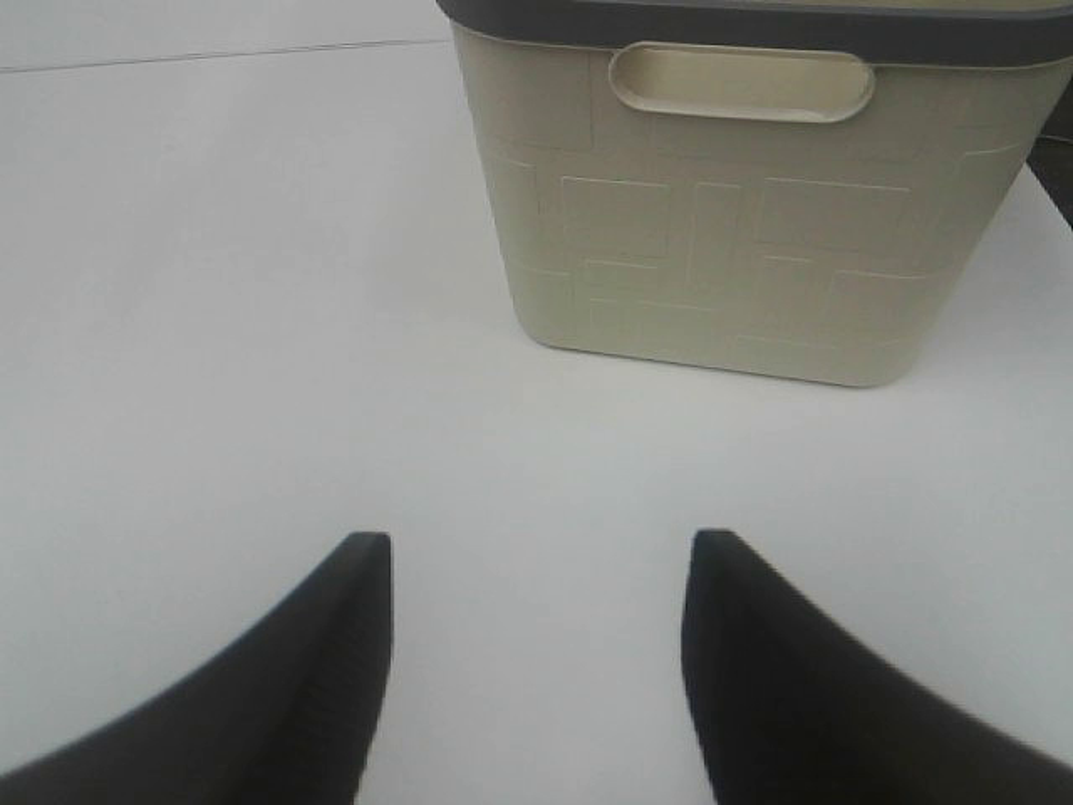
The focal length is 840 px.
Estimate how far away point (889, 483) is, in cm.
40.7
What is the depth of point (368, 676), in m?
0.105
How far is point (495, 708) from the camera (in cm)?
34.8
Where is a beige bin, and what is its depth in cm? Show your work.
Pixel: (746, 202)
Endpoints: (488, 193), (1006, 193)
Size in the image = 1006 − 488 = 518 px
Actual size ≈ 21.5 cm
Depth = focal length × actual size ÷ size in the image = 840 × 21.5 ÷ 518 = 34.9 cm
